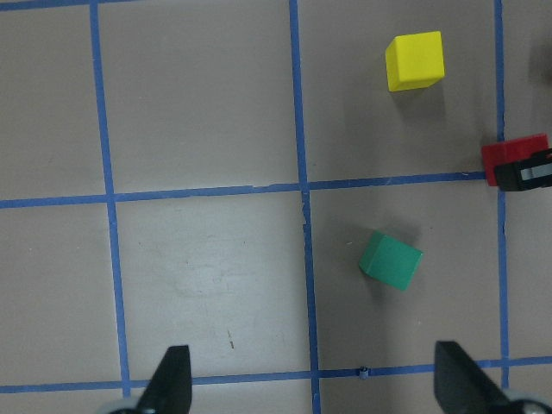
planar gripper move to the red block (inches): right by 9.7; up by 3.6
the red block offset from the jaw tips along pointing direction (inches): 11.3
